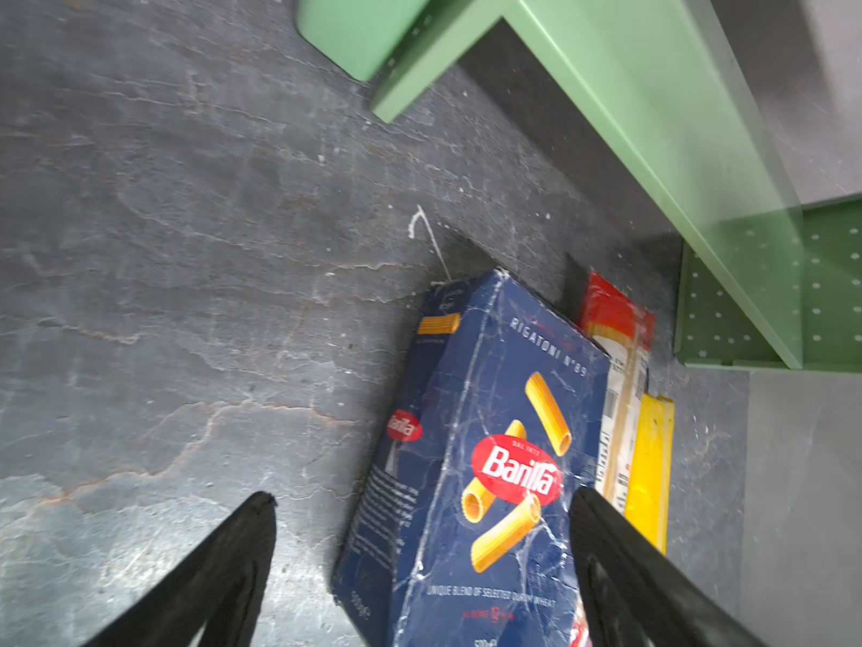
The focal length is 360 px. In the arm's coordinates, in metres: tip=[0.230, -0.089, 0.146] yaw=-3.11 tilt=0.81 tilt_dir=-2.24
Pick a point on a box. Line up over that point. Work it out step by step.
Box: at (455, 567)
Going straight down, the gripper lands at: (283, 430)
Error right in the image: about 0.077 m
Error up in the image: about -0.065 m
Image right, in the arm's axes = (cos(yaw), sin(yaw)) = (cos(-3.11), sin(-3.11)) = (-1.000, -0.032)
Image up, in the arm's axes = (-sin(yaw), cos(yaw)) = (0.032, -1.000)
Move = error right * image right + error up * image up = 0.077 * (-1.000, -0.032) + (-0.065) * (0.032, -1.000) = (-0.079, 0.063) m
New position = tip + move = (0.230, -0.089) + (-0.079, 0.063) = (0.151, -0.026) m
Distance to move = sqrt((-0.079)^2 + 0.063^2) = 0.101 m
Lined up already (within 0.02 m)? 0.101 >= 0.02, so no
